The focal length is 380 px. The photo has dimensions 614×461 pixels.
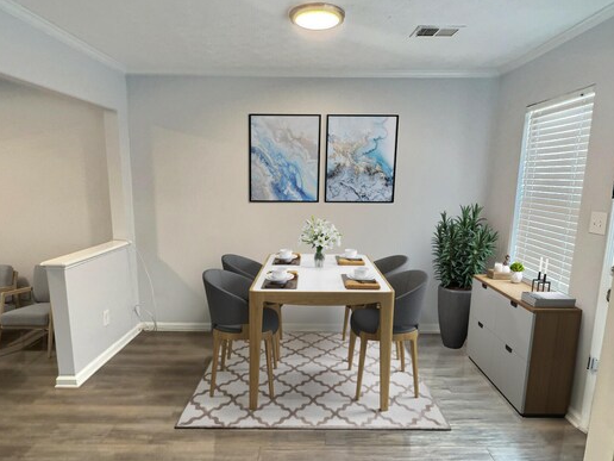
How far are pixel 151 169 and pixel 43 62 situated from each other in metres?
1.35

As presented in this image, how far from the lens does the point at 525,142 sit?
3288 mm

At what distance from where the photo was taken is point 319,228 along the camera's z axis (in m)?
3.20

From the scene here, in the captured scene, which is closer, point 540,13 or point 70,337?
point 540,13

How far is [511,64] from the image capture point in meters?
3.45

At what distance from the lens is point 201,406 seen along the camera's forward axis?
8.73ft

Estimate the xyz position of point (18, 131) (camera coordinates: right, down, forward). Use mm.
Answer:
(-2880, -977, 3921)

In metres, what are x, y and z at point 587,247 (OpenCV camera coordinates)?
(1.86, 0.11, 2.46)

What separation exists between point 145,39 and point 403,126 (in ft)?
7.82

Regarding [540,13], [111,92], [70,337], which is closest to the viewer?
[540,13]

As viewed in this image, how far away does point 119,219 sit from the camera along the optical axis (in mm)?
3856

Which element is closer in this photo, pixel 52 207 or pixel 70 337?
pixel 70 337

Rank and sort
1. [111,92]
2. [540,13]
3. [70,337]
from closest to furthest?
[540,13] < [70,337] < [111,92]

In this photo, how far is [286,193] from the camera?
155 inches

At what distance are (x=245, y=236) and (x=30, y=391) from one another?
2.19 m

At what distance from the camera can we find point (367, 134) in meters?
3.84

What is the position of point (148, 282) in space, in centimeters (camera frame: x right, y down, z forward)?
(-171, 57, 409)

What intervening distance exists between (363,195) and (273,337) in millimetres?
1748

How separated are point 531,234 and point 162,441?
3223mm

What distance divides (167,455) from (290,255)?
185 cm

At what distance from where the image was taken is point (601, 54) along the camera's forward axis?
241 centimetres

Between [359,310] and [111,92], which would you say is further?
[111,92]

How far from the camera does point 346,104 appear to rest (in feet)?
12.6
